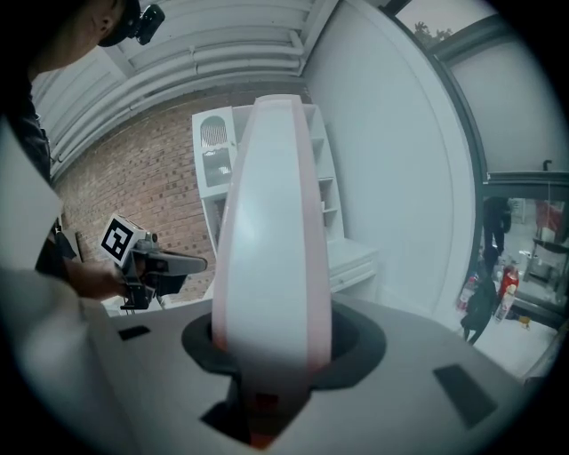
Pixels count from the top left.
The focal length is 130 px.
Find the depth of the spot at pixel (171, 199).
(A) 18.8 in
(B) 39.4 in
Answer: B
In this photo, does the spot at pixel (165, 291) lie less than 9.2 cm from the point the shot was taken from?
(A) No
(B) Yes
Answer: A
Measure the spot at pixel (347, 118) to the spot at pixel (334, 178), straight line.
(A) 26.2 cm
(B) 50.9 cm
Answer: B
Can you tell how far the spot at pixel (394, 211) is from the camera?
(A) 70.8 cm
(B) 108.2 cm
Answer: A
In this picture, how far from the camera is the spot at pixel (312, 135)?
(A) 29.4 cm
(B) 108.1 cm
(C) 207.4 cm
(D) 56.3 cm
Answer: B
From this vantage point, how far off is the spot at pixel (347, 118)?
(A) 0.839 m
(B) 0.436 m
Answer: A
